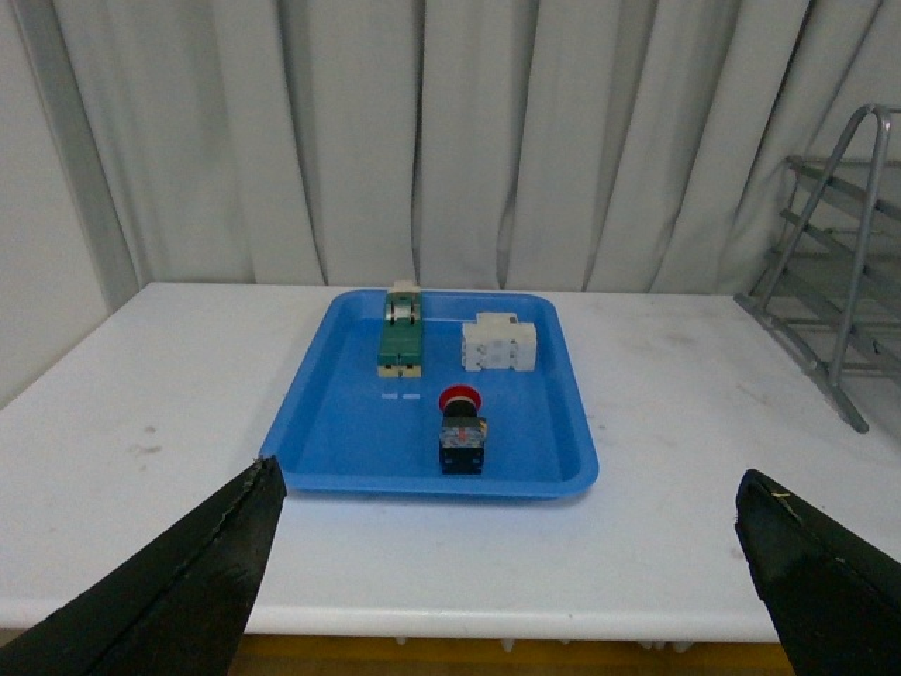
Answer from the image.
The tray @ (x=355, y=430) is positioned to the gripper's left.
Along where the gripper points, the separation between its tips and the tray is 33.1 cm.
